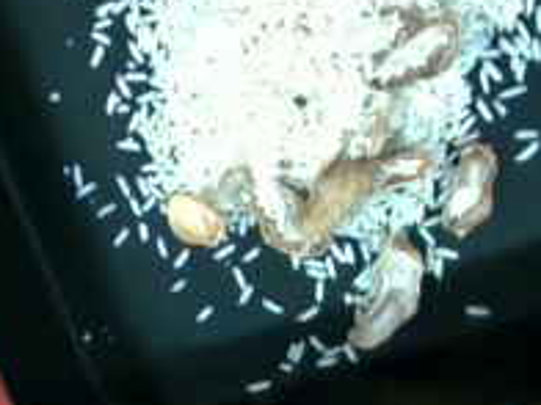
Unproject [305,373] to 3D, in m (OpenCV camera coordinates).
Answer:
(0.010, 0.050, 0.265)

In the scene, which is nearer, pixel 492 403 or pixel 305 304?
pixel 492 403

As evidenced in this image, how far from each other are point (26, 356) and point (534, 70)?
0.152 m

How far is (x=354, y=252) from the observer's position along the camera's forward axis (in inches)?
10.07

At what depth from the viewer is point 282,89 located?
241 millimetres

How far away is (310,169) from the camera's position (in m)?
0.243

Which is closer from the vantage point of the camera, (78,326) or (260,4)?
(260,4)

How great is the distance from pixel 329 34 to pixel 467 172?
52mm

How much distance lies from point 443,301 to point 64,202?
11.0cm

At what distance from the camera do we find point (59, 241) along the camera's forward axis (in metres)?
0.257

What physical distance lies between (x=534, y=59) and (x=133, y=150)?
0.343ft

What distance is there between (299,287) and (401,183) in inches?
1.57

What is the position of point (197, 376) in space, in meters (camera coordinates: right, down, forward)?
(-0.022, 0.052, 0.265)

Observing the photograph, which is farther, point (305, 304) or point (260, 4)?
point (305, 304)

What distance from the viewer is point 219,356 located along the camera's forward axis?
0.264 m

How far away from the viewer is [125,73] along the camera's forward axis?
0.246 metres

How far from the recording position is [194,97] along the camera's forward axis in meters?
0.245

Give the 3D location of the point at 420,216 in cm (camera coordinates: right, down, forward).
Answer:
(3.9, 0.4, 25.3)

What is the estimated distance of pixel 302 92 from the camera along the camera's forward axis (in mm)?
240

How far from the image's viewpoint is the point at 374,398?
0.255 m

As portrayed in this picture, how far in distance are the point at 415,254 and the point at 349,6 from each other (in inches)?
2.69
